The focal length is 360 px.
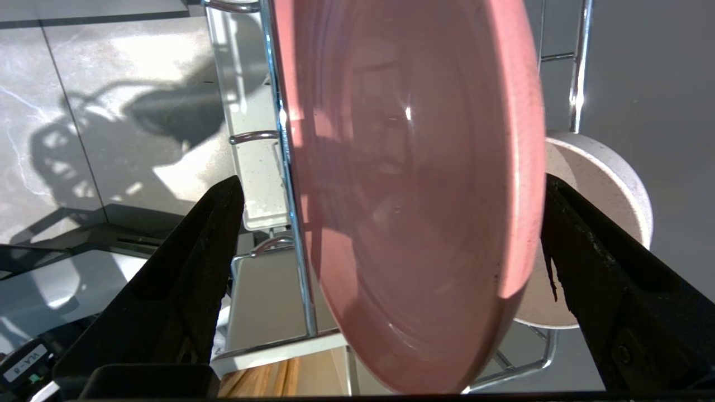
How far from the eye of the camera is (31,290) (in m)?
0.489

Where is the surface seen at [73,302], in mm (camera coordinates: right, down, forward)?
(-390, 134, 501)

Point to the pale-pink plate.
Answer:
[414, 211]

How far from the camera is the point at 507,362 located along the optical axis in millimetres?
272

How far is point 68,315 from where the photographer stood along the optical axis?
0.499 metres

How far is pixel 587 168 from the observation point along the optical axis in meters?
0.178

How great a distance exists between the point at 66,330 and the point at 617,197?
2.192ft

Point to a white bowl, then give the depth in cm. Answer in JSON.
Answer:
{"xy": [597, 185], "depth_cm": 17.8}

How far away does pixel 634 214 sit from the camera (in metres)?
0.163

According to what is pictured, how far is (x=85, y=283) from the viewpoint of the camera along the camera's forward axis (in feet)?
1.654

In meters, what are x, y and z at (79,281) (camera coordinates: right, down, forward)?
(-0.383, 0.105, 0.501)

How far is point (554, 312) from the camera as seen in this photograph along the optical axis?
0.203m

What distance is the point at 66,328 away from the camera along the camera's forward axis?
51.6 centimetres
